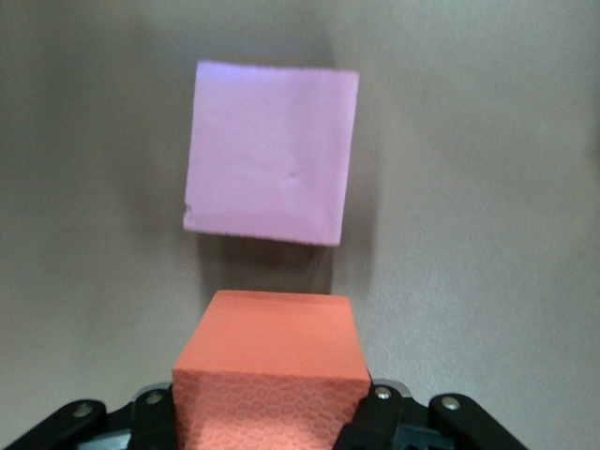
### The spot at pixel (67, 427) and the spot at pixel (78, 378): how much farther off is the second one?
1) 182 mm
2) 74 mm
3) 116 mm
3

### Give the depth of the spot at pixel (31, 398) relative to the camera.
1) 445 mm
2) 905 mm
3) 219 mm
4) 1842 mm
3

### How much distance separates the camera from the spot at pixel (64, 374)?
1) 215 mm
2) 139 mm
1

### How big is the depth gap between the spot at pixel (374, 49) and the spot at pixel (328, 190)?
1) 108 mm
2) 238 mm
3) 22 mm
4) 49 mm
4

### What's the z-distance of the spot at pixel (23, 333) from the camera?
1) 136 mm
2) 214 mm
2

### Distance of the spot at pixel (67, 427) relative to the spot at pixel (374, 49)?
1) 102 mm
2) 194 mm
2

